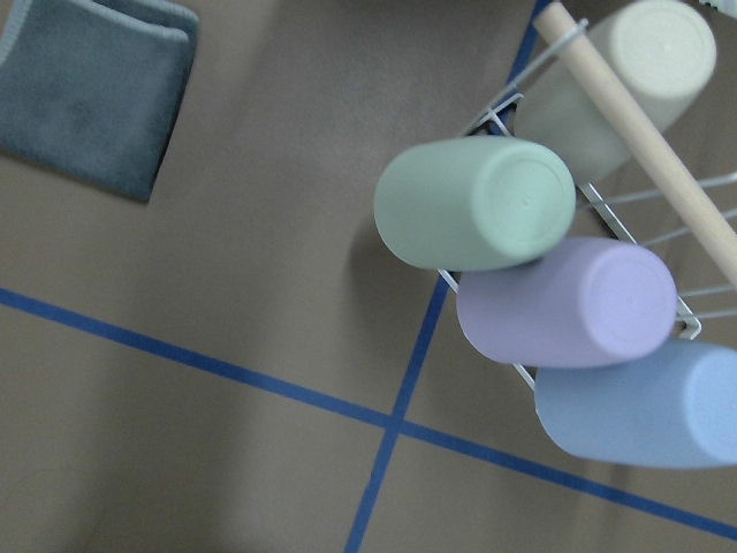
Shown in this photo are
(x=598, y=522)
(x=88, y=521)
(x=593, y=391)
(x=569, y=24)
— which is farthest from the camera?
(x=598, y=522)

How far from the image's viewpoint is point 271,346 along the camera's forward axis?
37.3cm

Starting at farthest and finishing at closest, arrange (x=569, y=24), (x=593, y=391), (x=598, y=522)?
1. (x=598, y=522)
2. (x=593, y=391)
3. (x=569, y=24)

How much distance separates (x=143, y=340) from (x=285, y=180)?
147 millimetres

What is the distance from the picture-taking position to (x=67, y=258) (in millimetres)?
360

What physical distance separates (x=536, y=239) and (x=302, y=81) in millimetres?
228

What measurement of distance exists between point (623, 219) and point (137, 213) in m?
0.358

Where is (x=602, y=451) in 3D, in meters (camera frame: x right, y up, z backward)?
(0.127, -0.096, -0.291)

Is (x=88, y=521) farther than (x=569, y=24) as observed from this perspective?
Yes

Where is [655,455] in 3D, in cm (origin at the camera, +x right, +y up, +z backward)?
(14.0, -8.9, -26.1)

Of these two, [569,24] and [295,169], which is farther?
[295,169]

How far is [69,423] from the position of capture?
0.354 m

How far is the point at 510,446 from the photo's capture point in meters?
0.391

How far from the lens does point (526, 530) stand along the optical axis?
1.277 feet

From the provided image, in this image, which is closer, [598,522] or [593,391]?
[593,391]

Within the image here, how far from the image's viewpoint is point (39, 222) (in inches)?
14.12

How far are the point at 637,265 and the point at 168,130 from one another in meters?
0.297

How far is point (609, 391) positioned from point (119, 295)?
0.311 meters

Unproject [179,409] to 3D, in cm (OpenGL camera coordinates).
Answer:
(-13.0, -9.2, -36.3)

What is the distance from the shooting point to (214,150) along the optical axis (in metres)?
0.376

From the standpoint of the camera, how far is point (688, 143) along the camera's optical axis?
421 mm

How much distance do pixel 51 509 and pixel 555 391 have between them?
333mm

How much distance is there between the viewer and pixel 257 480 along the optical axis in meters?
0.367
